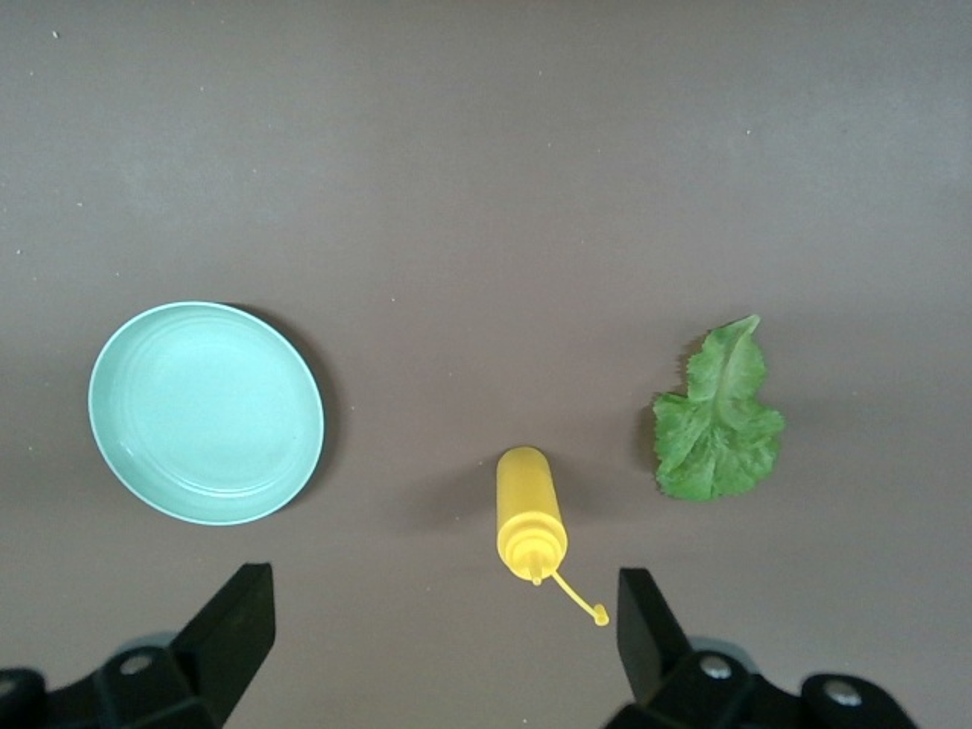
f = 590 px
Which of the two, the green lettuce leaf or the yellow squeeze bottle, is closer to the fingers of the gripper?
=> Go with the yellow squeeze bottle.
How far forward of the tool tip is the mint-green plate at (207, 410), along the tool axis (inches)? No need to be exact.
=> 14in from the fingertips.
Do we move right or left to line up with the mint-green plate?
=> From what I can see, left.
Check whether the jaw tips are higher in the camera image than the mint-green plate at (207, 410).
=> No.
